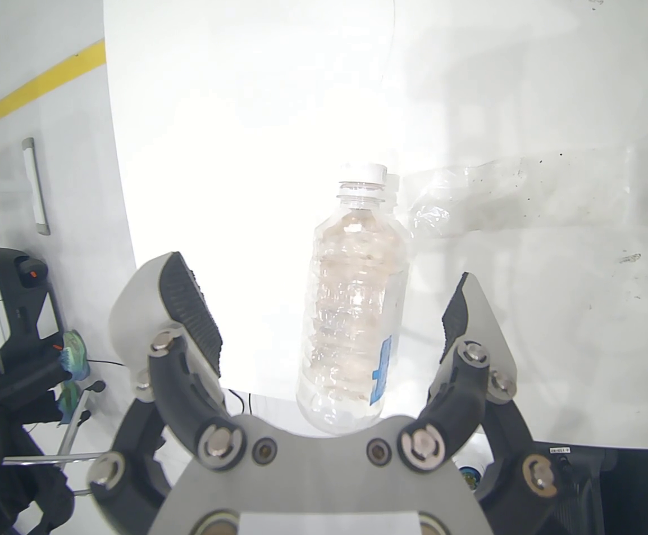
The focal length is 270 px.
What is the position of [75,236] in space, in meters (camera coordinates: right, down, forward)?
(-1.194, -0.149, 1.228)

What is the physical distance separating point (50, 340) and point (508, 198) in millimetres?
2004

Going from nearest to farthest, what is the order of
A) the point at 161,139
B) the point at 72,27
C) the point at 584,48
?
1. the point at 584,48
2. the point at 161,139
3. the point at 72,27

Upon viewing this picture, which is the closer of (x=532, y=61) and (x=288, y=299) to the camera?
(x=532, y=61)

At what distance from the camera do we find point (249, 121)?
0.709ft

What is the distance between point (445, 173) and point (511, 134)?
4.6cm

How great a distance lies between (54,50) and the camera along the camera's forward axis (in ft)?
3.40

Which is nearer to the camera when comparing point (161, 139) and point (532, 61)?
point (532, 61)

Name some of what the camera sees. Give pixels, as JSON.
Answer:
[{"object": "crumpled clear plastic bag", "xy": [479, 193]}, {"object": "clear plastic bottle", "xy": [356, 312]}]

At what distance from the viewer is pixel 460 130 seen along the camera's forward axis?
0.17 metres

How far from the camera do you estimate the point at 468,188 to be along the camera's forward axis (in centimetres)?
18.0

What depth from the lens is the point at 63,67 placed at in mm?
1039

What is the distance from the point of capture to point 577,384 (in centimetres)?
18.5

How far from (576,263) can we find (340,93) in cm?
20.1

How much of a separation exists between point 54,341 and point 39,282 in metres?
0.32

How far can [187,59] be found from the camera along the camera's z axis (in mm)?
220

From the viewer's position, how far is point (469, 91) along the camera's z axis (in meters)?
0.17

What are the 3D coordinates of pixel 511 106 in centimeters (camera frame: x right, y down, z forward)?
(11.9, -10.2, 16.2)
